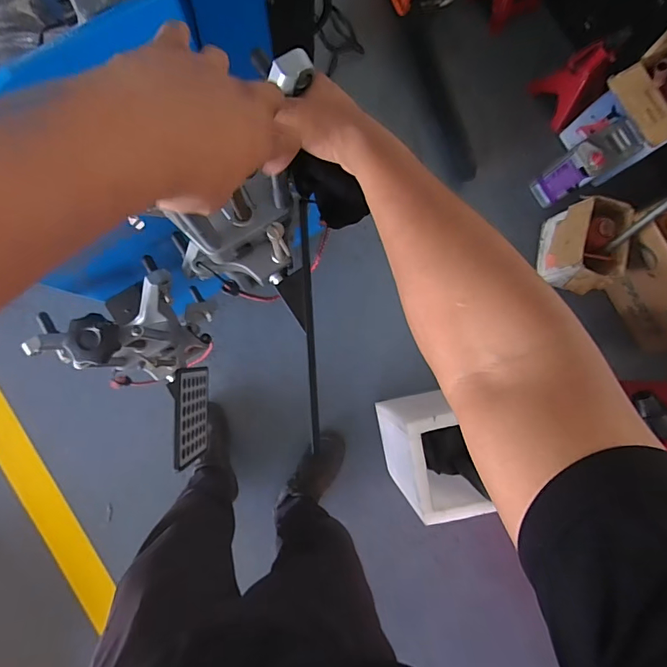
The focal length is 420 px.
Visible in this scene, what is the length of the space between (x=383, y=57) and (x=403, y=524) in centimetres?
143.4

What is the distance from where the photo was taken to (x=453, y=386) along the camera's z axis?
0.897 ft

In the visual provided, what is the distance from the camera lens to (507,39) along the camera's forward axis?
4.352 feet

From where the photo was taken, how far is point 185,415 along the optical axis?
76.3 cm

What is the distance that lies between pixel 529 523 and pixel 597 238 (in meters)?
1.174

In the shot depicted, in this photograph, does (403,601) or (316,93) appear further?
(403,601)

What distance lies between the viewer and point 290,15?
618mm

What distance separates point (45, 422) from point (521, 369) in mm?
1337

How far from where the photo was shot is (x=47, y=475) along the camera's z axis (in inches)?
46.87

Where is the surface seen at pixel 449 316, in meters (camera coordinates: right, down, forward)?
(0.074, -0.011, 0.274)

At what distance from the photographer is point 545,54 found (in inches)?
51.93

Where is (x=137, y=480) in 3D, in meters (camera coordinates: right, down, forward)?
(-0.563, 0.423, 1.220)

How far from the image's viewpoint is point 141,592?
1.834ft

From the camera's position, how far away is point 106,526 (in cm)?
119.2

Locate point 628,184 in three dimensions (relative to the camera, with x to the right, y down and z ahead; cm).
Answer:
(87.0, -43.9, 125.4)

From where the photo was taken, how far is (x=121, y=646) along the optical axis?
49.9cm

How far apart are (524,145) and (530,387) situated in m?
1.363

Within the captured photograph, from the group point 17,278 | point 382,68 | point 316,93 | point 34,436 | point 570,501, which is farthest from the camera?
point 382,68

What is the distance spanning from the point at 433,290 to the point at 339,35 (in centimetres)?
132.7

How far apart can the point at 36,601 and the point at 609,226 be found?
1.853m

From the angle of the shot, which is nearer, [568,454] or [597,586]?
[597,586]

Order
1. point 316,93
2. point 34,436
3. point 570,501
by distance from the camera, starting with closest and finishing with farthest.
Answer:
point 570,501 → point 316,93 → point 34,436

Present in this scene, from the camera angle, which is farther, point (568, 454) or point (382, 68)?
point (382, 68)
